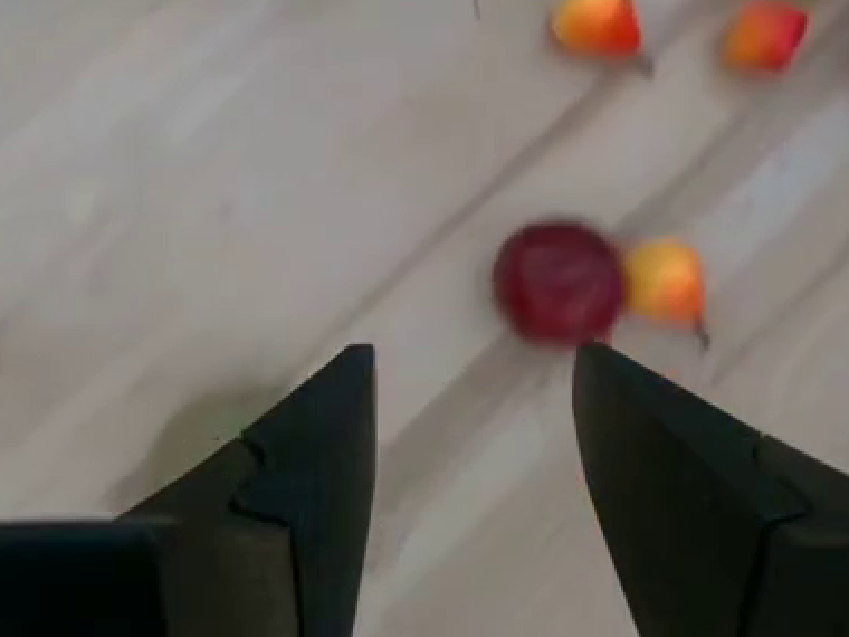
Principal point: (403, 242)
### Measured from the gripper fingertips, where does the dark red ball sit? Use centimeters and the camera axes x forward, y left, z up, and give x, y, z.
(14.0, -4.3, 0.5)

